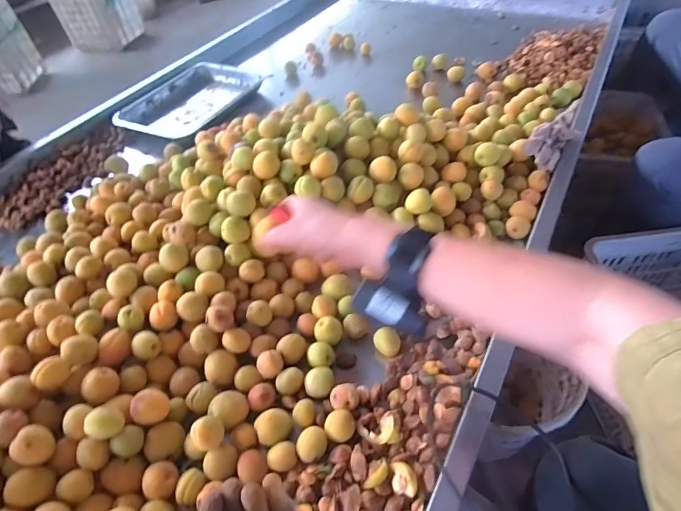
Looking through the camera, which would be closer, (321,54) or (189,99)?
(189,99)

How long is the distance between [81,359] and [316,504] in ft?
1.112

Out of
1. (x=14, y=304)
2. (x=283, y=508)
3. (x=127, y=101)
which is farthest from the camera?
(x=127, y=101)

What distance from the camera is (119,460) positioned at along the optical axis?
0.464m

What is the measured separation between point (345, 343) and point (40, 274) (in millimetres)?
488

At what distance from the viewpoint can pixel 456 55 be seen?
46.58 inches

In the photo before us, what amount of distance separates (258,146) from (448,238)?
44.0cm

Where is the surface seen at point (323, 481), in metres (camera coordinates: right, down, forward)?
(-0.018, 0.248, 0.452)

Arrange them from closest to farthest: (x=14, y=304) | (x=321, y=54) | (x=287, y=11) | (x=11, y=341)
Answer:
(x=11, y=341)
(x=14, y=304)
(x=321, y=54)
(x=287, y=11)

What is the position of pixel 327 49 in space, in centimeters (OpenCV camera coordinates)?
(-4.2, -65.0, 130.3)

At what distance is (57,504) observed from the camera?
42.2cm

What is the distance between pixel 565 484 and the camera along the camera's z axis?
38.1 cm

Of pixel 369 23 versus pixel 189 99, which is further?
pixel 369 23

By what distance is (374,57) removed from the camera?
1239mm

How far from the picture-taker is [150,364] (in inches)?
21.33

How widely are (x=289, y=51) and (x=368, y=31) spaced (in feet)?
0.910

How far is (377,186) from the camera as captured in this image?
68.3cm

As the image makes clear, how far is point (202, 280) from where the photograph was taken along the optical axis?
592 mm

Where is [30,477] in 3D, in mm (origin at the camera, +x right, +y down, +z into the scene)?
(-324, 232, 431)

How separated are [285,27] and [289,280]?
4.370ft

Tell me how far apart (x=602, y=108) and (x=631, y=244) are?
0.624 m

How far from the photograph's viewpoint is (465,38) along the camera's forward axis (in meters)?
1.229

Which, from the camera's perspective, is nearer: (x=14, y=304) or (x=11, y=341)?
(x=11, y=341)
